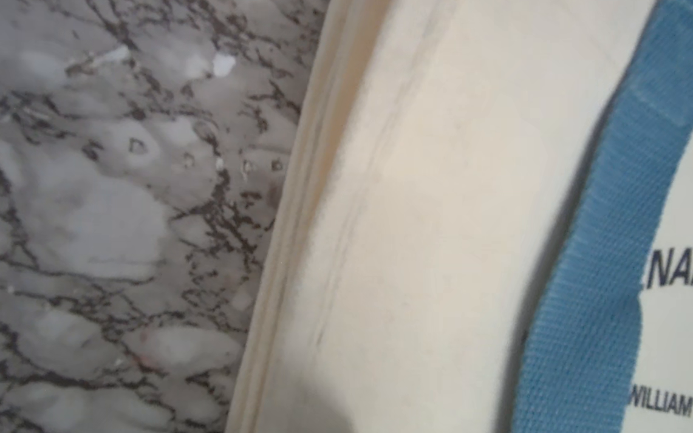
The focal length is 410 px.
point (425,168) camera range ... 9.8 cm
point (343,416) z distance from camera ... 9.3 cm
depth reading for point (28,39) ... 7.5 cm
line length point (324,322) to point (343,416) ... 2.2 cm
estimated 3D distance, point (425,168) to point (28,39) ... 8.8 cm
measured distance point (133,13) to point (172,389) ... 8.0 cm
